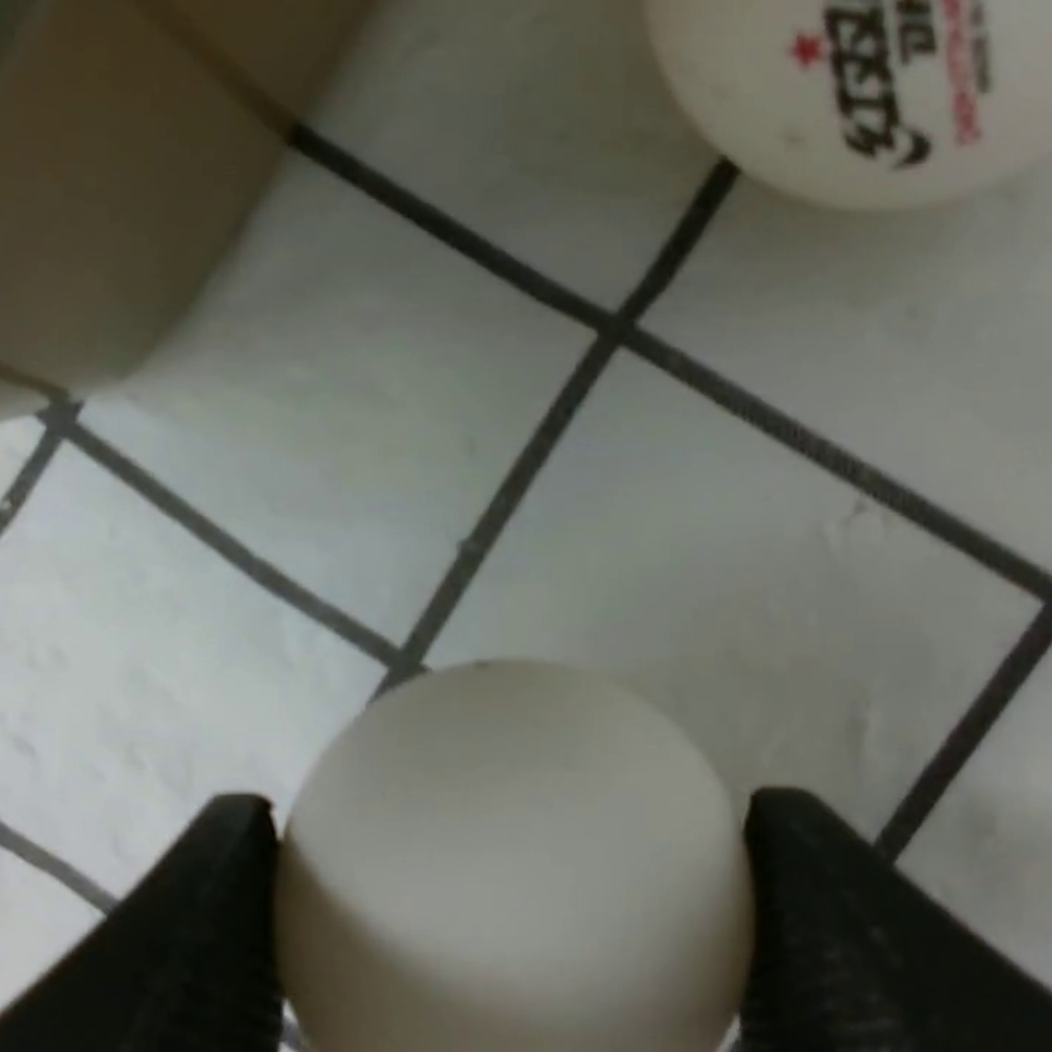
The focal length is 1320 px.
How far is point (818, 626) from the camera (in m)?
0.129
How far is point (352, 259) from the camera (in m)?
0.139
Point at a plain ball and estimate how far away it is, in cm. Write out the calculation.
Position in the image: (516, 893)
Endpoints: (281, 856), (745, 856)
Apparent size = 745 - 281 = 464 px
Real size: about 3.5 cm
Depth = focal length * real size / apparent size = 1320 * 3.5 / 464 = 10.0 cm
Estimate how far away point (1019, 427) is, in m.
0.124
